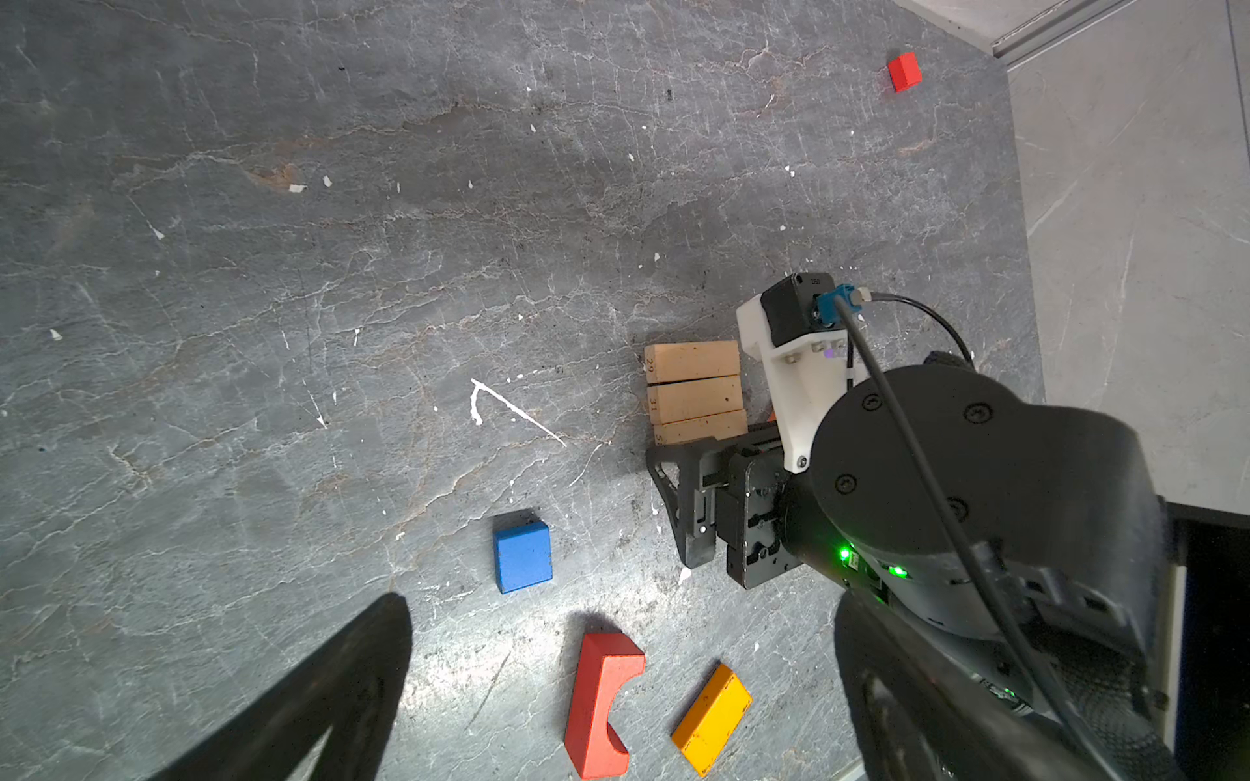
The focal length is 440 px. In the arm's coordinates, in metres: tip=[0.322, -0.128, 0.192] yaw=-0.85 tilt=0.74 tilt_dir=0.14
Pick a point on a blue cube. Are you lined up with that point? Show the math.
Blue cube: at (522, 554)
Going straight down, the gripper lands at: (481, 502)
Error right in the image: about 0.021 m
Error up in the image: about -0.026 m
Image right, in the arm's axes = (cos(yaw), sin(yaw)) = (cos(-0.85), sin(-0.85)) = (0.660, -0.751)
Image up, in the arm's axes = (-sin(yaw), cos(yaw)) = (0.751, 0.660)
Move = error right * image right + error up * image up = 0.021 * (0.660, -0.751) + (-0.026) * (0.751, 0.660) = (-0.006, -0.033) m
Target = tip + move = (0.322, -0.128) + (-0.006, -0.033) = (0.316, -0.161) m
Length of the move = sqrt((-0.006)^2 + (-0.033)^2) = 0.034 m
Lined up (within 0.02 m)? 0.034 >= 0.02, so no
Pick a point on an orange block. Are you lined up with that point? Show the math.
Orange block: at (711, 719)
Going straight down, the gripper lands at: (481, 502)
Error right in the image: about 0.157 m
Error up in the image: about -0.147 m
Image right, in the arm's axes = (cos(yaw), sin(yaw)) = (cos(-0.85), sin(-0.85)) = (0.660, -0.751)
Image up, in the arm's axes = (-sin(yaw), cos(yaw)) = (0.751, 0.660)
Move = error right * image right + error up * image up = 0.157 * (0.660, -0.751) + (-0.147) * (0.751, 0.660) = (-0.007, -0.215) m
Target = tip + move = (0.322, -0.128) + (-0.007, -0.215) = (0.315, -0.343) m
Length of the move = sqrt((-0.007)^2 + (-0.215)^2) = 0.215 m
Lined up (within 0.02 m)? 0.215 >= 0.02, so no
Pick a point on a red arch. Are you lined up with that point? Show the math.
Red arch: at (598, 702)
Going straight down, the gripper lands at: (481, 502)
Error right in the image: about 0.064 m
Error up in the image: about -0.106 m
Image right, in the arm's axes = (cos(yaw), sin(yaw)) = (cos(-0.85), sin(-0.85)) = (0.660, -0.751)
Image up, in the arm's axes = (-sin(yaw), cos(yaw)) = (0.751, 0.660)
Move = error right * image right + error up * image up = 0.064 * (0.660, -0.751) + (-0.106) * (0.751, 0.660) = (-0.037, -0.118) m
Target = tip + move = (0.322, -0.128) + (-0.037, -0.118) = (0.285, -0.246) m
Length of the move = sqrt((-0.037)^2 + (-0.118)^2) = 0.124 m
Lined up (within 0.02 m)? 0.124 >= 0.02, so no
